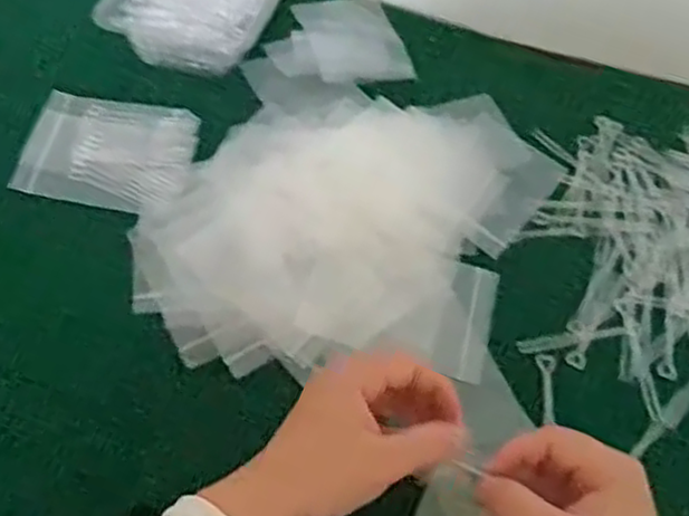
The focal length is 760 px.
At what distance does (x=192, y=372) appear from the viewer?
0.473 m

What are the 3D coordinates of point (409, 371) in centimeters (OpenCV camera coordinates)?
(3.4, 5.9, 40.1)

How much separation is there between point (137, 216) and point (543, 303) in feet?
0.954

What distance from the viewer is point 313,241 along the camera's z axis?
20.22 inches

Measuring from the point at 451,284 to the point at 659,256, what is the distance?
0.157 metres

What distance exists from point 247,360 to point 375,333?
0.083 metres

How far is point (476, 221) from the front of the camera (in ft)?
1.770

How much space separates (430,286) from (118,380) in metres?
0.208

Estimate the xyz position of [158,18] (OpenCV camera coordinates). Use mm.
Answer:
(-153, -196, 623)

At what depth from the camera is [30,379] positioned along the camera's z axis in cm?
45.1

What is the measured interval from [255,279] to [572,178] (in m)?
0.259

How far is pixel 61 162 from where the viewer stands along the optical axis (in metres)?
0.555

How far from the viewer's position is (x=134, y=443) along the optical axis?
0.459 metres

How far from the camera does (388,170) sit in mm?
551

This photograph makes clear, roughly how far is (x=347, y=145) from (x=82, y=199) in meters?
0.195

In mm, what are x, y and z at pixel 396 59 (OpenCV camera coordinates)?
(43, -166, 648)

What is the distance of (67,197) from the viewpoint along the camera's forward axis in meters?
0.541

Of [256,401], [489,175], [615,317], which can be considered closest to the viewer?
[256,401]

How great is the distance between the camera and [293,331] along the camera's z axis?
47.8 centimetres

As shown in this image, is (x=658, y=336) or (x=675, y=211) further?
(x=675, y=211)

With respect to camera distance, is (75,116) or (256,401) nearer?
(256,401)

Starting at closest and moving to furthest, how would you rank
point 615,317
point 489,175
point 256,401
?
1. point 256,401
2. point 615,317
3. point 489,175
